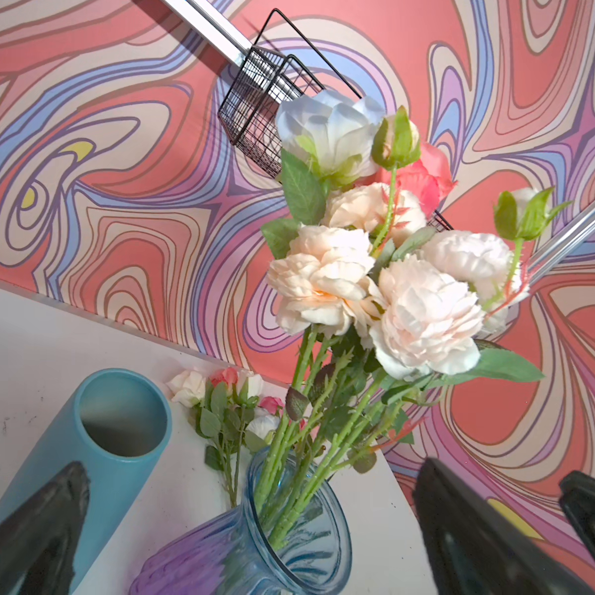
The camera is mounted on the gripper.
When passing the teal ceramic cylinder at [102, 405] over to the vase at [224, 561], does the object travel leftward in the photo?
Answer: No
Poking the vase so it drifts toward the teal ceramic cylinder at [102, 405]: right or left side, as the camera sees it?
Answer: Right
Is the statement 'the white flower at [422, 335] is to the left of the gripper, as the camera sees it' false or true?
Answer: False
Within the frame, could more equal-width items be lined up side by side to the left of the white flower at [422, 335] than to its right?
Answer: Yes
